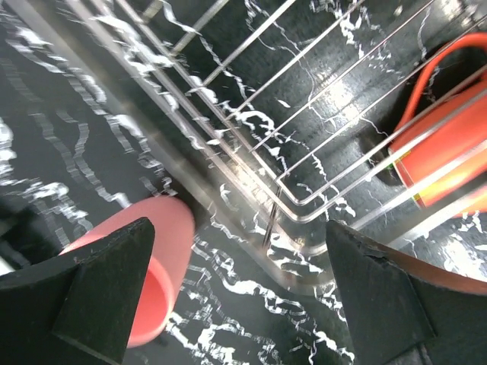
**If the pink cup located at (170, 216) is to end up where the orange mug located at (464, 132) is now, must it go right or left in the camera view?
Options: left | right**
right

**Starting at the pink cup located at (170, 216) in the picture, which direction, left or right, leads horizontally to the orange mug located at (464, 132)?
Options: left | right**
right

